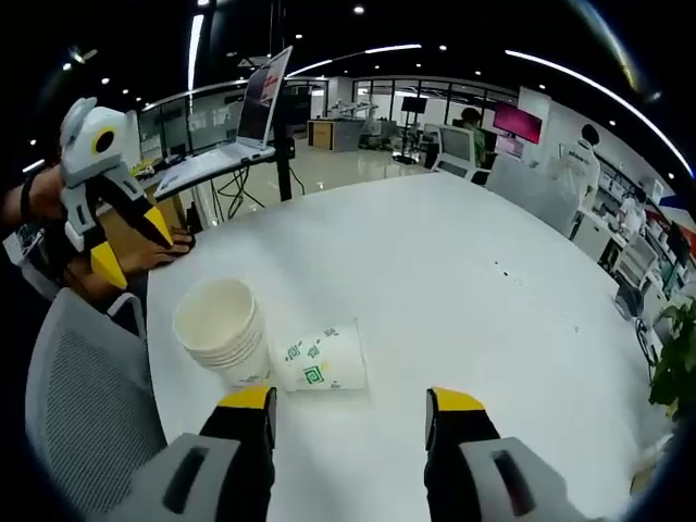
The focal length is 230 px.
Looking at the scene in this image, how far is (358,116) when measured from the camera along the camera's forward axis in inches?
163.98

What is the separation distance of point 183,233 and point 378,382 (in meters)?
0.46

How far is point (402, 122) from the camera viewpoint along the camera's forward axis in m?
4.35

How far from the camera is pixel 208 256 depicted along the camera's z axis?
15.00 inches

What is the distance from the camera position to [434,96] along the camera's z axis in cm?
366.9

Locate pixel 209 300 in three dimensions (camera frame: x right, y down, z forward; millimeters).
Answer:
(-123, 19, 174)

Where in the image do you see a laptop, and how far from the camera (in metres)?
[245, 125], 0.482 metres

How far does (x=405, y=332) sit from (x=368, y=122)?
209.24 inches

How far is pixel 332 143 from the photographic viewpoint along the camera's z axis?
395.9cm

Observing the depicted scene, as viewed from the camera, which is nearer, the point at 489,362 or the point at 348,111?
the point at 489,362

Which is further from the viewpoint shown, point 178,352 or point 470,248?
point 470,248

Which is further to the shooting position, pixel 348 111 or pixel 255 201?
pixel 348 111

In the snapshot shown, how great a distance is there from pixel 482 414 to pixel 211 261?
17.27 inches

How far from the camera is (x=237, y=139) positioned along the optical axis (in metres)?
0.56

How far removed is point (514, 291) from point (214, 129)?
6.43 metres

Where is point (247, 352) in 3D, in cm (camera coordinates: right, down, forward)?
(-7.9, 5.7, 15.9)

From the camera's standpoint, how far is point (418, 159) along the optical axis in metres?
4.02

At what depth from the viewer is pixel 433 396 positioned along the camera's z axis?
0.09 m
